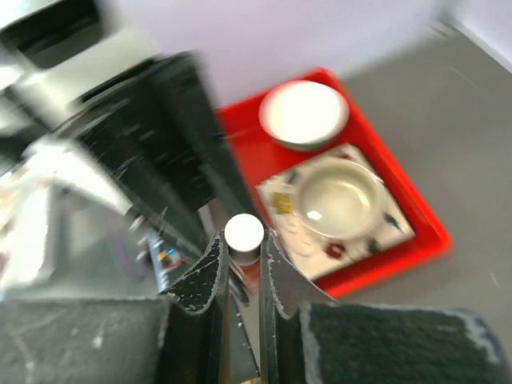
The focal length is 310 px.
> Standing equally far from each, which of the white bowl near column 302, row 114 or the white cap near column 244, row 232 would call for the longer focal length to fill the shot?
(A) the white bowl
(B) the white cap
B
> Would making a life-size cutout of the white cap near column 244, row 232 as large as the white bowl near column 302, row 114 really is require scaling it down?
(A) yes
(B) no
B
